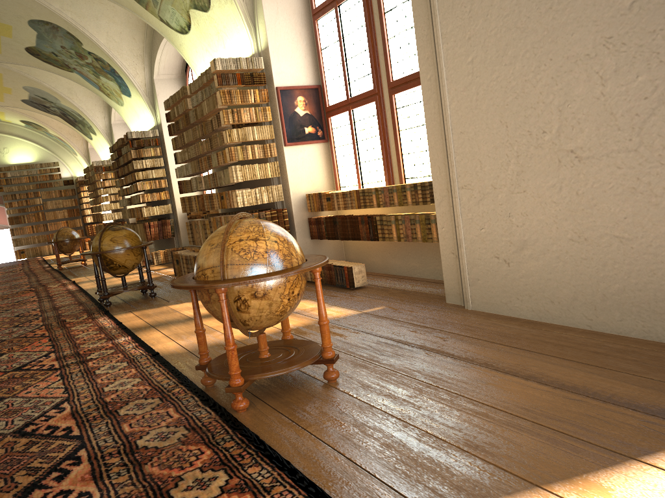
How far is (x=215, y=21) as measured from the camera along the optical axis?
34.7ft

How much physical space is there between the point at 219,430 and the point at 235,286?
3.34 ft

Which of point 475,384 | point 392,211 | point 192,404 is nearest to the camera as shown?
point 475,384

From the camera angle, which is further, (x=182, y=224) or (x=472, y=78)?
(x=182, y=224)

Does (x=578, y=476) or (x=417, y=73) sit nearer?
(x=578, y=476)

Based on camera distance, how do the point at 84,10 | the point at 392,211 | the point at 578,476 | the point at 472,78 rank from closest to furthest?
the point at 578,476, the point at 472,78, the point at 392,211, the point at 84,10

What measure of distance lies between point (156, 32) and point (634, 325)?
47.2ft

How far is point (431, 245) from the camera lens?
8313 mm

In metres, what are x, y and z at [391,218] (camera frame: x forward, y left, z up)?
(7.93, -0.81, 0.58)

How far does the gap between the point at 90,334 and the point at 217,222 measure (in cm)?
360

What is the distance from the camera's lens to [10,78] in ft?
70.0

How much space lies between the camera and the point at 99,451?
383 cm

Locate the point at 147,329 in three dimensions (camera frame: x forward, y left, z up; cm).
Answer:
(773, 248, -92)

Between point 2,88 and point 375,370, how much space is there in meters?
24.1

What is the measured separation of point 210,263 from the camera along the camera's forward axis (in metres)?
4.33

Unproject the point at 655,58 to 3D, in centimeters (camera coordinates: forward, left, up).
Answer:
(412, -231, 145)

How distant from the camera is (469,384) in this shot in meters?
4.16

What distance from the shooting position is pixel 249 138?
9581mm

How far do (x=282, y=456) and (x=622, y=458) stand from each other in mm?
1852

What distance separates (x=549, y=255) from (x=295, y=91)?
19.9 feet

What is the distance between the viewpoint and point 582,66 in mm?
4628

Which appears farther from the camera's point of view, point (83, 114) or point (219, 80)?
point (83, 114)

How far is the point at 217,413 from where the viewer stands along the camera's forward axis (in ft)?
13.9
